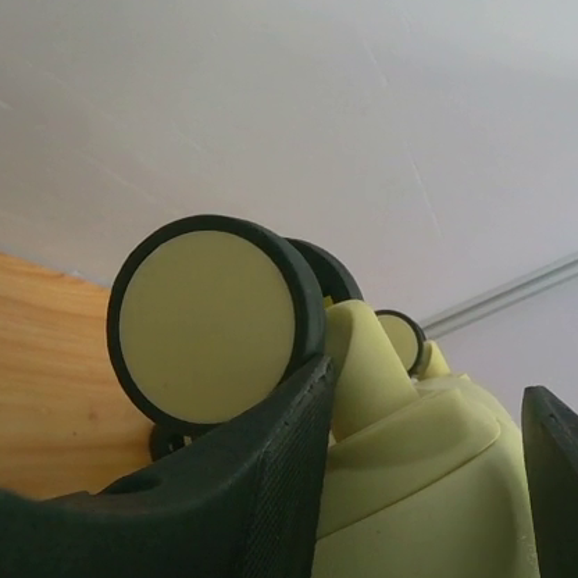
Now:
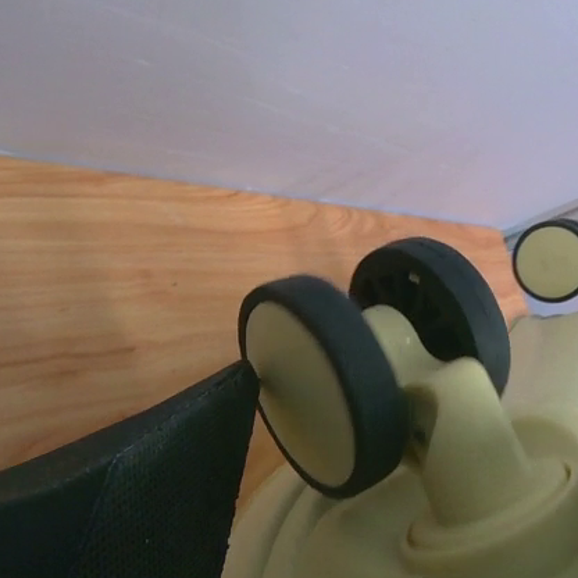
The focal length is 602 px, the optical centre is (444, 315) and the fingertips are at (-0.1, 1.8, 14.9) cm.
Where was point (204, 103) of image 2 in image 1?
[50, 160]
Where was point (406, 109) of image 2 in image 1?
[249, 203]
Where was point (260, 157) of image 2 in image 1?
[96, 235]
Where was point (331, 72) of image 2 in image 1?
[184, 150]
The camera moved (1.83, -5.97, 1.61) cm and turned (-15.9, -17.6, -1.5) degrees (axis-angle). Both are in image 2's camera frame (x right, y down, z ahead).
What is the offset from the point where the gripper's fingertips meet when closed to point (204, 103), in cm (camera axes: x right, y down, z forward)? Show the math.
In image 1: (50, 160)
Lens distortion: small
Without the rotation = (50, 160) rotated by (15.9, 17.6, 1.5) degrees = (255, -8)
Disparity in y = -8 − 103 = -111 px
Pixels from centre = -8 − 315 = -323 px
Depth = (focal length × move down − pixels from centre × move ahead) ÷ disparity = (602 × (-5.97) − (-323) × 1.61) ÷ (-111) = (-3593.94 − (-520.03)) ÷ (-111) = -3073.91 ÷ (-111) = 27.7 cm
Right of the camera ≈ -11.1 cm
Down from the camera ≈ -9.9 cm
From the fingertips = (right, down, depth) − fingertips = (-11.1, -9.9, 27.7) − (-0.1, 1.8, 14.9) = (-11.0, -11.7, 12.8) cm
Between the fingers? no
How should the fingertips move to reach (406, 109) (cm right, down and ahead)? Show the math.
In image 1: (249, 203)
Lens distortion: small
Without the rotation = (249, 203) rotated by (15.9, 17.6, 1.5) degrees = (438, 23)
Disparity in y = 23 − 109 = -86 px
Pixels from centre = 23 − 315 = -292 px
Depth = (focal length × move down − pixels from centre × move ahead) ÷ disparity = (602 × (-5.97) − (-292) × 1.61) ÷ (-86) = (-3593.94 − (-470.12)) ÷ (-86) = -3123.82 ÷ (-86) = 36.3 cm
Right of the camera = (x − centre x) × depth ÷ focal length = (406 − 444) × 36.3 ÷ 602 = -2.3 cm
Down from the camera = (y − centre y) × depth ÷ focal length = (109 − 315) × 36.3 ÷ 602 = -12.4 cm
From the fingertips = (right, down, depth) − fingertips = (-2.3, -12.4, 36.3) − (-0.1, 1.8, 14.9) = (-2.2, -14.2, 21.4) cm
Between the fingers? no
